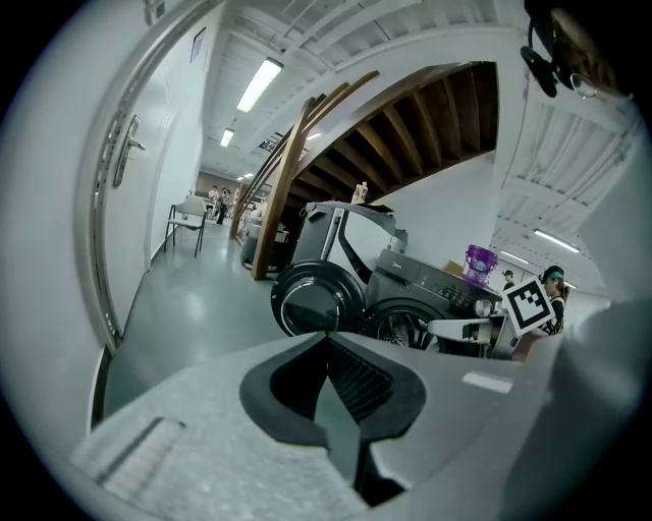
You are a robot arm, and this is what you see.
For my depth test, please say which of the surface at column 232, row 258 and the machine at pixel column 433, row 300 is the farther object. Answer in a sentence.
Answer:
Between the surface at column 232, row 258 and the machine at pixel column 433, row 300, the one lying at greater depth is the surface at column 232, row 258.
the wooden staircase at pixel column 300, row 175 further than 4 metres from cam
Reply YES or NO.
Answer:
NO
